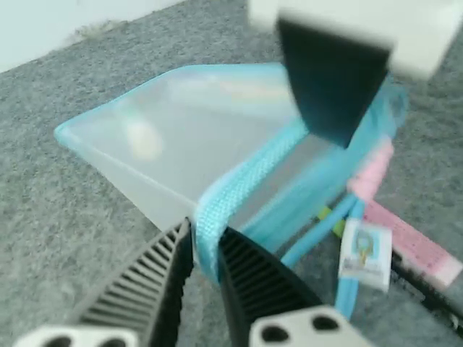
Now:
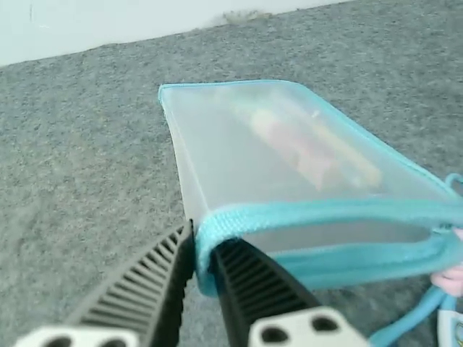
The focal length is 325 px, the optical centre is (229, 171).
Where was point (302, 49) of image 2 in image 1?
[162, 50]
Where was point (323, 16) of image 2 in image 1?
[177, 14]
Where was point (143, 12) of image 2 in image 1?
out of view
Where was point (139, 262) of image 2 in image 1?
on the gripper
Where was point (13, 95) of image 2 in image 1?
out of view
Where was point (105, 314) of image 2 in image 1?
on the gripper
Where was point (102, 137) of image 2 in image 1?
out of view
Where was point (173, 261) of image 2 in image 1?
on the gripper
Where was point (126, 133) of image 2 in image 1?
out of view
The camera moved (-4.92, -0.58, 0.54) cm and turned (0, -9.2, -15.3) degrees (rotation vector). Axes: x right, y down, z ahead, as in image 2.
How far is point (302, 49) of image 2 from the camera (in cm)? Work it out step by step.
In image 1: (162, 50)
Lens distortion: small
With the camera's turn undone = (162, 50) rotated by (0, 9.2, 15.3) degrees = (248, 45)
Parallax in x = 248 - 302 = -54 px
Pixels from centre = 248 - 229 = 19 px
Depth = (focal length · move right - pixels from centre · move ahead) / parallax = (325 · (-4.92) - 19 · 0.54) / (-54) = (-1599 - 10.26) / (-54) = -1609.26 / (-54) = 29.8 cm
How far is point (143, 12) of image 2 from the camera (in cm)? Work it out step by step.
In image 1: out of view, so can't triangulate
Depth by eye ≈ 35.2 cm
